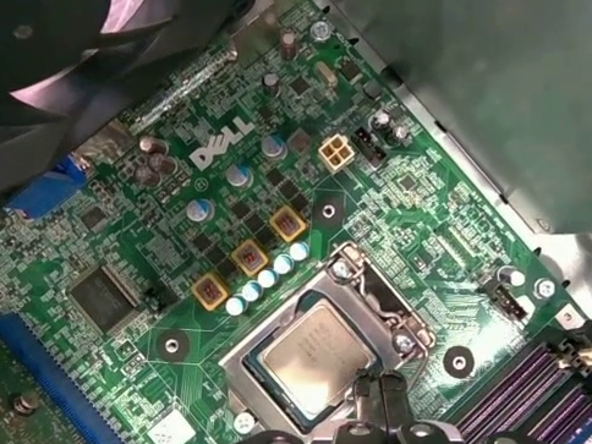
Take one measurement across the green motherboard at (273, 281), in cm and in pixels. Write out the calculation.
Real size ≈ 15.9 cm
Opposite edges: (109, 425), (434, 141)
Size in the image = √((434 - 109)² + (425 - 141)²) = 432 px
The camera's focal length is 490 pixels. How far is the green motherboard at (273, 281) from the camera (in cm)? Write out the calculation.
Distance from the camera = focal length · real size / size in the image = 490 · 15.9 / 432 = 18.0 cm
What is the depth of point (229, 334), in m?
0.177
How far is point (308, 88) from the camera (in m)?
0.189
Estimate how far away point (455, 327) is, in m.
0.184
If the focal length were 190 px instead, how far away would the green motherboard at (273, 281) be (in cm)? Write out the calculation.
Distance from the camera = focal length · real size / size in the image = 190 · 15.9 / 432 = 7.0 cm
